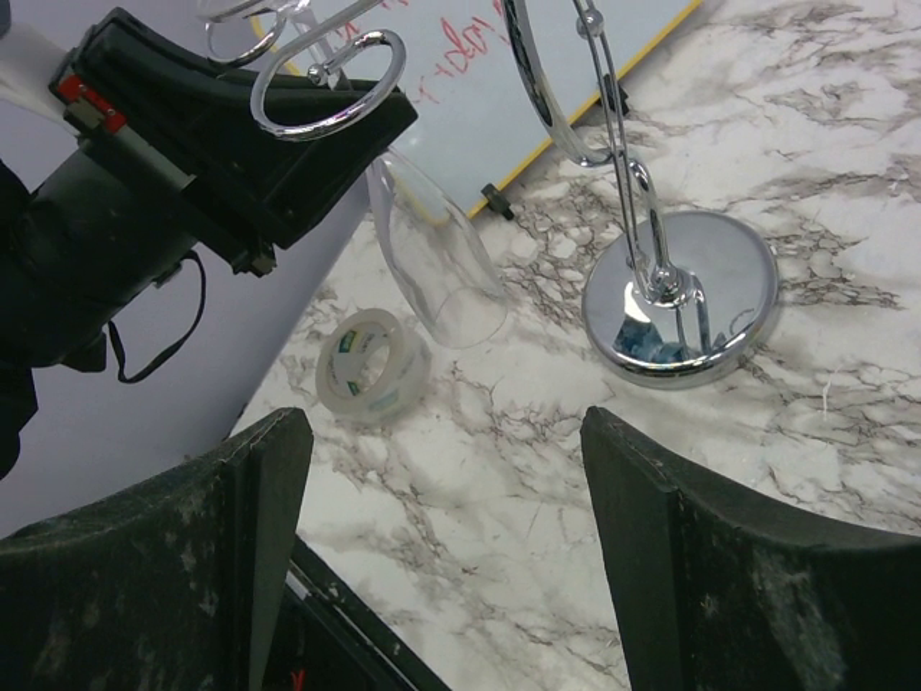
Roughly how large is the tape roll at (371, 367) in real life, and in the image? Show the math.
Real size ≈ 10.8 cm
Edges: (333, 414), (409, 327)
Size in pixels = √((409 - 333)² + (414 - 327)²) = 116 px
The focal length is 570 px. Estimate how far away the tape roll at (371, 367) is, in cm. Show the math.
Distance from the camera = focal length × real size / size in pixels = 570 × 10.8 / 116 = 53.1 cm
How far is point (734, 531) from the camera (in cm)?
6.8
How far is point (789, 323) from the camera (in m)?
0.39
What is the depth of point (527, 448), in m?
0.46
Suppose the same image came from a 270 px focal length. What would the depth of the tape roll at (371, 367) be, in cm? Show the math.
Distance from the camera = focal length × real size / size in pixels = 270 × 10.8 / 116 = 25.1 cm
